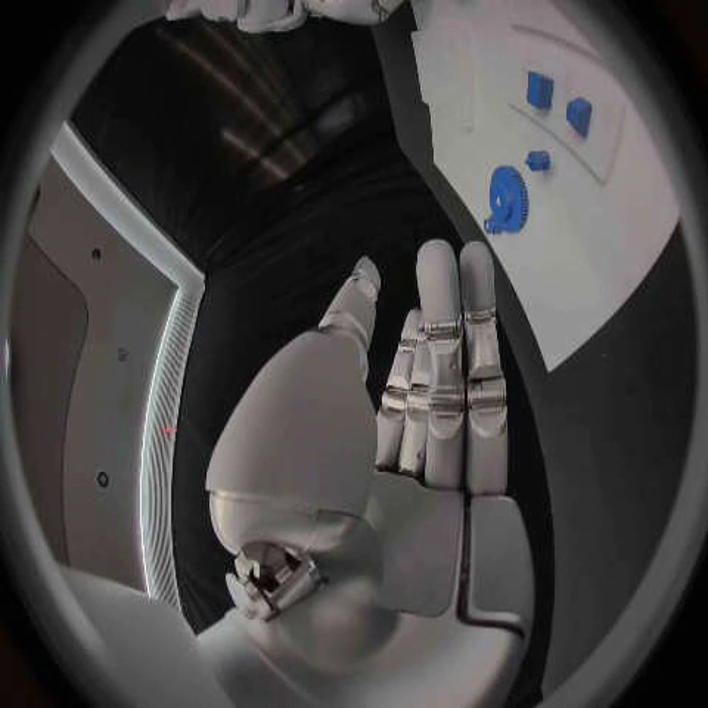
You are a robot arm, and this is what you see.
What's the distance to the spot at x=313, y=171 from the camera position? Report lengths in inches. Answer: 40.7 inches
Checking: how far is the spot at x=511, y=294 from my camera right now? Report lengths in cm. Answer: 23.5 centimetres
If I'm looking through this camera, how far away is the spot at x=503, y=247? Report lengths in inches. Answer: 8.0 inches
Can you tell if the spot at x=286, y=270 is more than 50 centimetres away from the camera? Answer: yep
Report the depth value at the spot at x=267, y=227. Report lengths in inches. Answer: 48.8 inches
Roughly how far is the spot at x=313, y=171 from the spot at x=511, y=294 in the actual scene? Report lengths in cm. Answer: 125.5 centimetres
